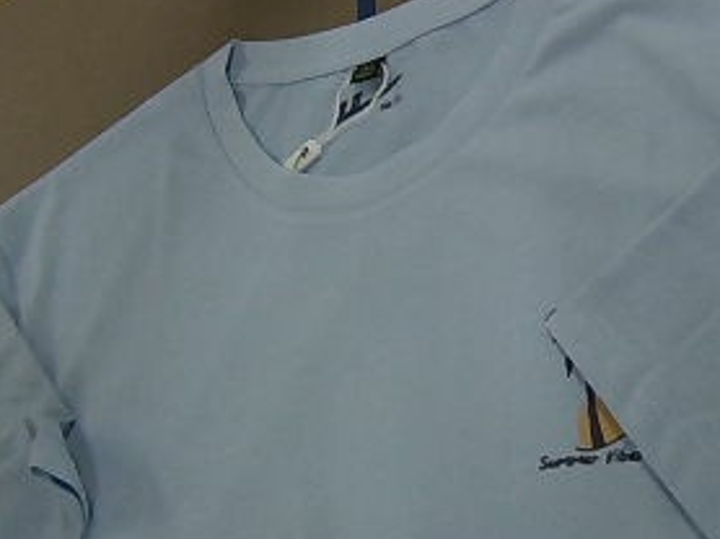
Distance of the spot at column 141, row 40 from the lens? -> ~66.2 cm
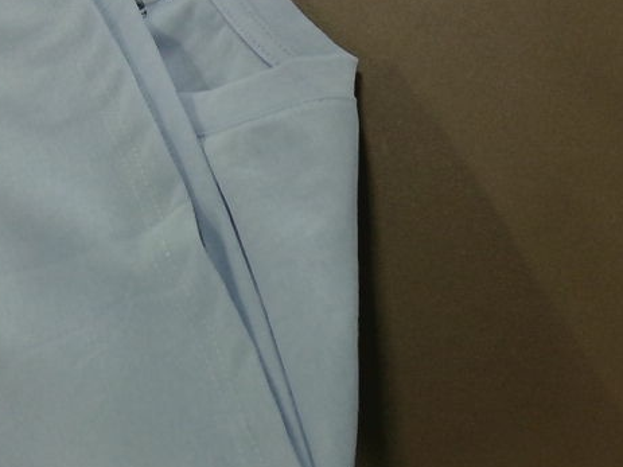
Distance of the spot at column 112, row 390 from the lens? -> ~22.7 cm
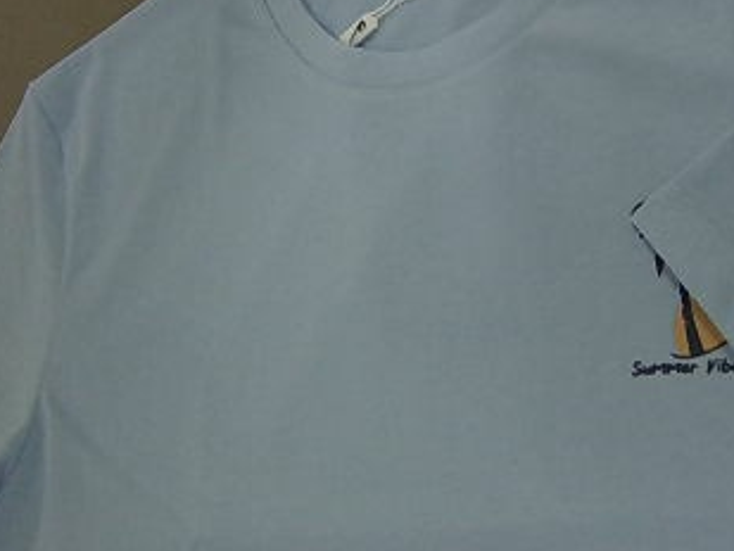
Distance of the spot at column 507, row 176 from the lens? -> ~42.3 cm
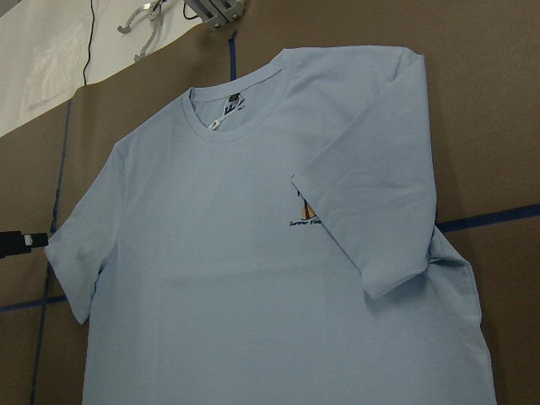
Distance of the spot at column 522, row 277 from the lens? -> ~32.7 cm
